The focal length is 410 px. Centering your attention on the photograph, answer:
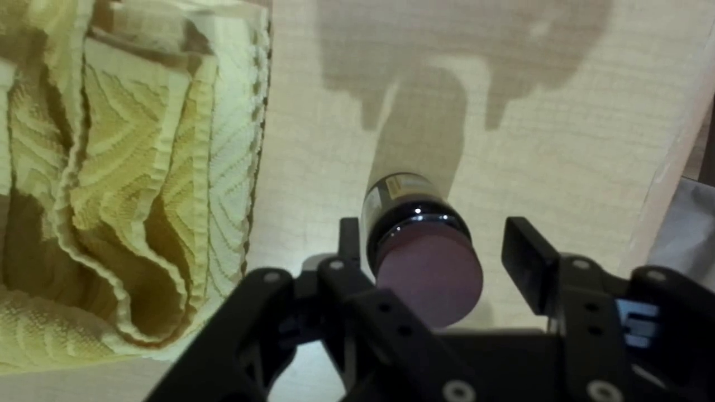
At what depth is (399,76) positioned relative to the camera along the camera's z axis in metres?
0.221

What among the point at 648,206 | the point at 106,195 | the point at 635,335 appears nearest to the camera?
the point at 635,335

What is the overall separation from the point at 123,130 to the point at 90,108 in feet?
0.072

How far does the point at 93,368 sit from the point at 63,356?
0.310 feet

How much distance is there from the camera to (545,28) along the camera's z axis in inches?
8.52

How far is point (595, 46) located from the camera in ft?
0.720

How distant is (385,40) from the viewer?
0.216 metres

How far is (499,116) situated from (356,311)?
171 mm

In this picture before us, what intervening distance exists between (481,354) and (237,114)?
163mm

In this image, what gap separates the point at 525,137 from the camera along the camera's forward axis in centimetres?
23.1

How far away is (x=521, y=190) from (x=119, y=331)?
221mm

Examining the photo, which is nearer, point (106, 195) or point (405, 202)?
point (405, 202)

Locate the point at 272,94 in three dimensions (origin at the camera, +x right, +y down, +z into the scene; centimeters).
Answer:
(-4.7, -5.9, 22.2)

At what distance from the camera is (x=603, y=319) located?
92 mm

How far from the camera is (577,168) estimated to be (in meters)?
0.237

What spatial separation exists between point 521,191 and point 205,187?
6.94 inches

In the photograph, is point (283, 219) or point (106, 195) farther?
point (283, 219)

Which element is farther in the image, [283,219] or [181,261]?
[283,219]

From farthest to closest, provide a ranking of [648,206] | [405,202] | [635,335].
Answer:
1. [648,206]
2. [405,202]
3. [635,335]

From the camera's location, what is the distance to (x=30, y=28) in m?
0.185

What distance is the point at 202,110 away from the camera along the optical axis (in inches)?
7.96

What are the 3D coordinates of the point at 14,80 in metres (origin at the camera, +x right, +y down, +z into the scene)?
(-0.147, -0.052, 0.175)

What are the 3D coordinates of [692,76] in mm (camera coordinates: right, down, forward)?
(182, -69, 225)
